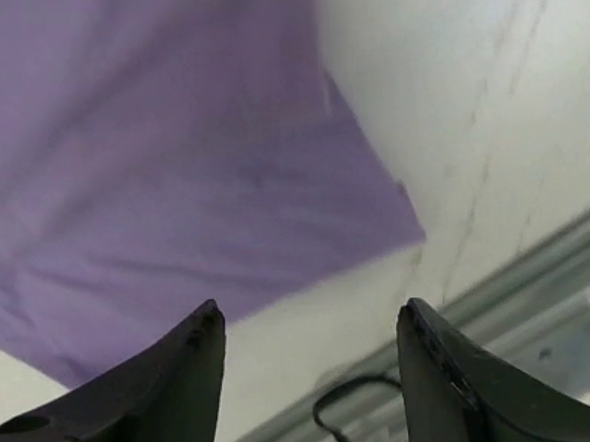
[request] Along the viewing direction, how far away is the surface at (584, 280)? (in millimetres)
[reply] 255
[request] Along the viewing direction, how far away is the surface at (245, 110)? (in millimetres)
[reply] 212
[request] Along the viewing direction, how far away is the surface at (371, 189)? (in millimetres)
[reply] 232
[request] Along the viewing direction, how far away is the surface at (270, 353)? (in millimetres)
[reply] 290
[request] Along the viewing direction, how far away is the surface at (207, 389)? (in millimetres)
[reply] 121
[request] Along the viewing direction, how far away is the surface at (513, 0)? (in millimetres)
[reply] 187
